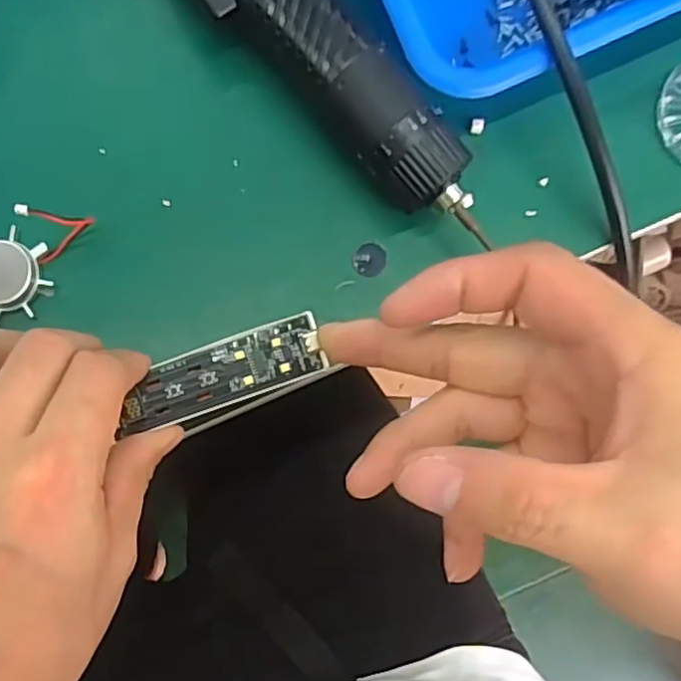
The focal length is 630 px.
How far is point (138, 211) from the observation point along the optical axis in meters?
0.304

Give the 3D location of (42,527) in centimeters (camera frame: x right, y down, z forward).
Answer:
(-8.8, 5.5, 16.6)

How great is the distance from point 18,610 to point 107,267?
179mm

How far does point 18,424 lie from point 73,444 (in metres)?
0.019

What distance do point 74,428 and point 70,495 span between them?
2.1 cm

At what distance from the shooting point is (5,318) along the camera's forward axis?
0.914 ft

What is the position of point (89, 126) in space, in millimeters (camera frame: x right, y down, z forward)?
(-124, -101, 307)

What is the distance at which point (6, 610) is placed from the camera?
0.535 ft

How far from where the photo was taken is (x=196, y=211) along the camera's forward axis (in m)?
0.310

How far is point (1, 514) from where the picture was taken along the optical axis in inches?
6.47

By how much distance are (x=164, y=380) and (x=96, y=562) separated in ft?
0.294

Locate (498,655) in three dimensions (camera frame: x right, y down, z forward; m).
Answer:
(0.111, 0.231, 0.462)

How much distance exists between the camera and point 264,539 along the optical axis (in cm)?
42.2

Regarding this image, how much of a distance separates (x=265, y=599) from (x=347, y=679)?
0.252 ft

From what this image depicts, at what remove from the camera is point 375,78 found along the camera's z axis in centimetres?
29.7

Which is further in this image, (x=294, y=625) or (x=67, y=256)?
(x=294, y=625)

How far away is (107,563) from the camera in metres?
0.193

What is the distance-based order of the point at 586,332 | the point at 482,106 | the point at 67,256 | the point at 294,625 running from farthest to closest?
the point at 294,625, the point at 482,106, the point at 67,256, the point at 586,332

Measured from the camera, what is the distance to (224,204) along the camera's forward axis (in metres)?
0.312

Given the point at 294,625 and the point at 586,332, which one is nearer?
the point at 586,332

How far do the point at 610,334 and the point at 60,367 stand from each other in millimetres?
168

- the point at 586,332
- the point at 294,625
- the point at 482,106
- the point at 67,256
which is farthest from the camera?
the point at 294,625

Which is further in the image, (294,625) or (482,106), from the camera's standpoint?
(294,625)
